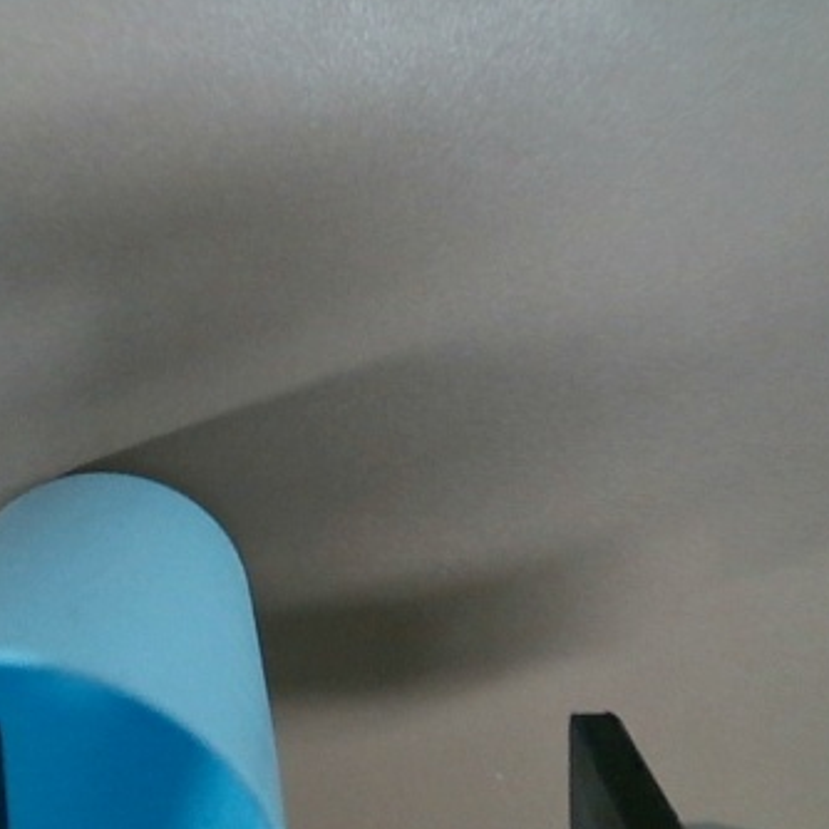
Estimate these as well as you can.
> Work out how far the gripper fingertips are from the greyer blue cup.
5.2cm
